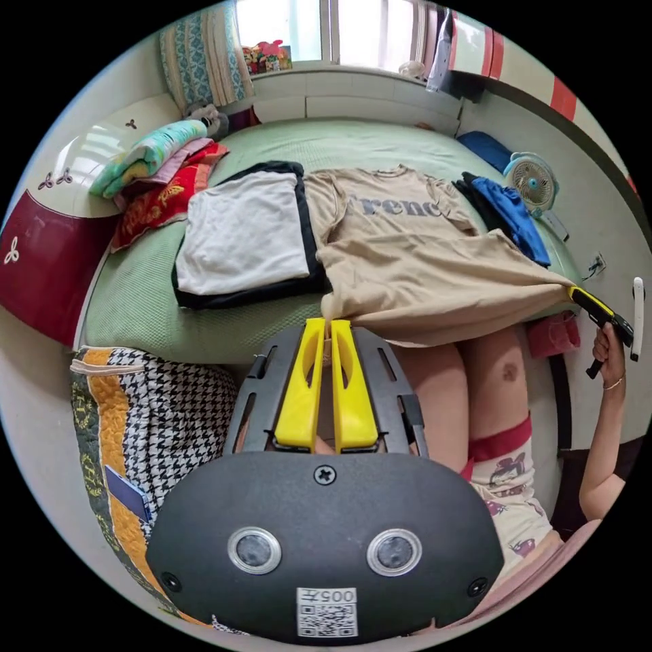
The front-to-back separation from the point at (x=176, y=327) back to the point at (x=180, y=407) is 57 mm.
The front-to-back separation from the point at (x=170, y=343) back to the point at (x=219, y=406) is 203 mm.
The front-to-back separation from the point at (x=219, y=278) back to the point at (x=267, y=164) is 89 mm.
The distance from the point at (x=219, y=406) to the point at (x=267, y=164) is 814 mm.
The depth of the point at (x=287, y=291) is 379 mm.
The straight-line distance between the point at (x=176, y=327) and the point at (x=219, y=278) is 171 mm.
